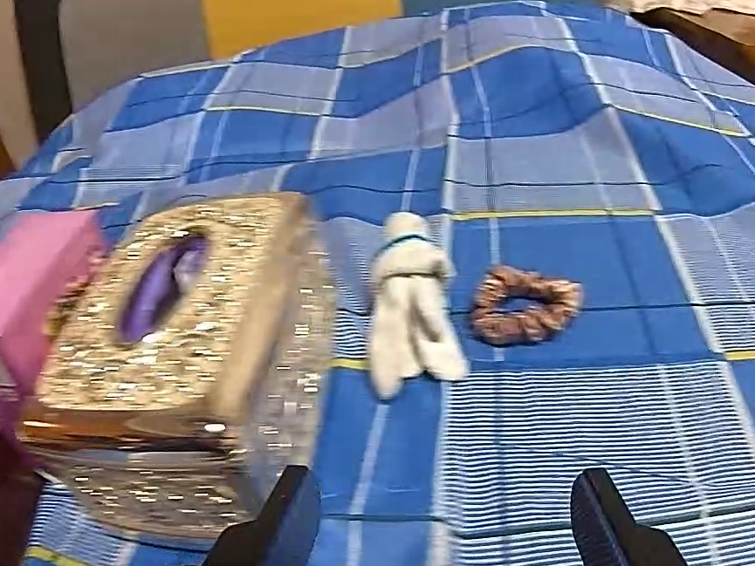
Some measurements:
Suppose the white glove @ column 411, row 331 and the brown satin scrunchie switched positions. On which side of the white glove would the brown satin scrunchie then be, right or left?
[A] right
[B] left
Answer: B
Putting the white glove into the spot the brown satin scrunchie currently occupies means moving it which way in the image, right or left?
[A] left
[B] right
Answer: B
